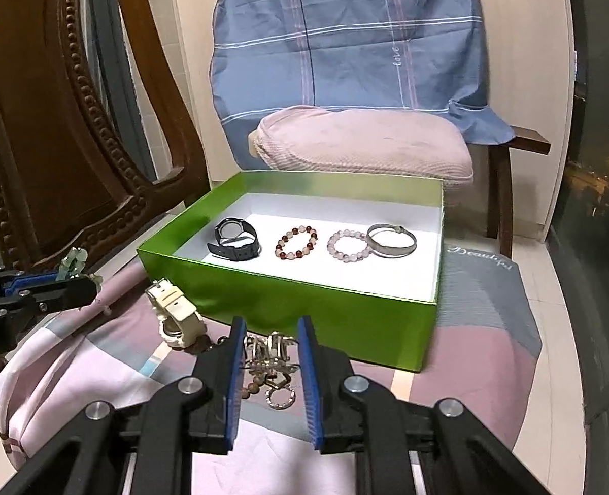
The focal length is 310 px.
Find the pink cushion and give the pixel. -> (361, 148)
Can the camera see the box right now? -> yep
Work out how far the cream watch is from the camera's viewpoint. -> approximately 224 millimetres
What is the true 3D distance from the point at (227, 283) to the point at (300, 314)? -> approximately 65 millimetres
Along the viewing direction, how far away is the point at (519, 333)? -> approximately 236 millimetres
